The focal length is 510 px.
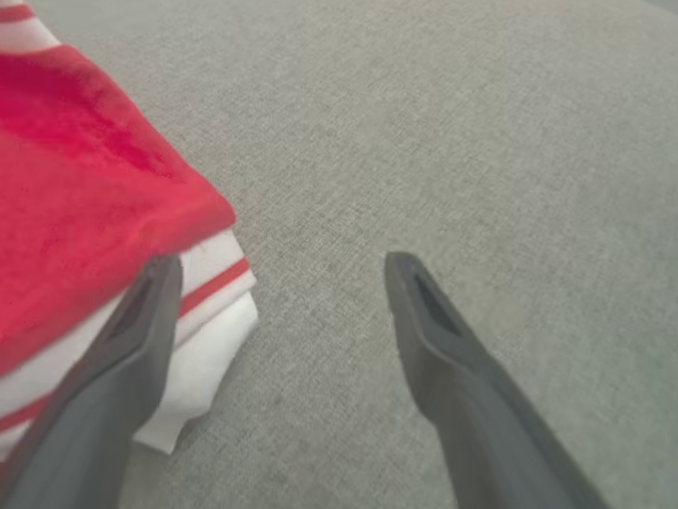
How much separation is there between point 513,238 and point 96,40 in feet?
0.697

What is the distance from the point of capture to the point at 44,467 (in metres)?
0.058

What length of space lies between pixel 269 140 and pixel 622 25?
0.909 feet

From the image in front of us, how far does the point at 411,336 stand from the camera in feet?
0.289

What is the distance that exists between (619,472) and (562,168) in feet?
0.414

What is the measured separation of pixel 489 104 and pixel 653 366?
0.134 m

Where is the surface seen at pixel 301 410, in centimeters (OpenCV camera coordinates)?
(-1.0, 4.1, 13.7)

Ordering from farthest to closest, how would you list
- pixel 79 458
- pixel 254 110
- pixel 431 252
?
pixel 254 110 > pixel 431 252 > pixel 79 458

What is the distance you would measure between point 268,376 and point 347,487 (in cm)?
3.4

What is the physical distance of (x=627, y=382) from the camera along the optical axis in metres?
0.172

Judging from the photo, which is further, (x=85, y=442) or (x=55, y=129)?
(x=55, y=129)

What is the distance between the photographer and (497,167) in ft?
0.721

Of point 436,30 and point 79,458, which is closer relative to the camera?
point 79,458

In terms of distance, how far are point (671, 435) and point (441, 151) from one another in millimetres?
127

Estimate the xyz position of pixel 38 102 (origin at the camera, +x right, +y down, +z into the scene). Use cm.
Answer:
(-7.3, -3.7, 11.6)

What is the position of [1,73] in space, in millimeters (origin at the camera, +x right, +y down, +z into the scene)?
(-79, -42, 109)

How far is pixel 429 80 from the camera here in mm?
253

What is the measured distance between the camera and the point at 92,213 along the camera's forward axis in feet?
0.355

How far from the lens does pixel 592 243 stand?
20.5 centimetres

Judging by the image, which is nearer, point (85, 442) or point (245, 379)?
point (85, 442)

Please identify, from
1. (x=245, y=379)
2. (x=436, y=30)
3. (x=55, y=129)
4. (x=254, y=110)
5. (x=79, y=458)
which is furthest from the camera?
(x=436, y=30)

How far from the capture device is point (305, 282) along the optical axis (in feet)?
0.530

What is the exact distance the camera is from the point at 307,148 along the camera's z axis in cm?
20.2
